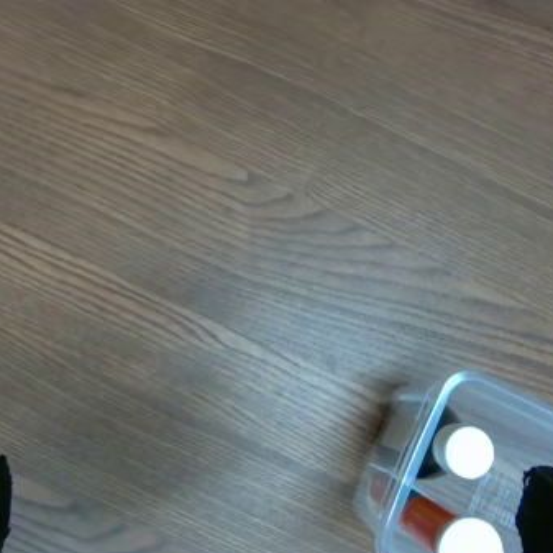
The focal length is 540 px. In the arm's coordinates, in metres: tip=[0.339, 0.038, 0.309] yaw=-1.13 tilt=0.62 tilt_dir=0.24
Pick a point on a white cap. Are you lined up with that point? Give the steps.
White cap: pixel (470, 552)
Spot straight below the gripper: (203, 401)
Error right in the picture ≈ 0.135 m
Error up in the picture ≈ -0.070 m
Picture right, in the arm's axes = (cos(yaw), sin(yaw)) = (cos(-1.13), sin(-1.13)) = (0.427, -0.904)
Picture up, in the arm's axes = (-sin(yaw), cos(yaw)) = (0.904, 0.427)
Move = error right × picture right + error up × picture up = 0.135 × (0.427, -0.904) + (-0.070) × (0.904, 0.427) = (-0.006, -0.152) m
New position = tip + move = (0.339, 0.038) + (-0.006, -0.152) = (0.333, -0.114) m
Length of the move = √((-0.006)² + (-0.152)²) = 0.152 m
Lined up (within 0.02 m)? 0.152 ≥ 0.02, so no
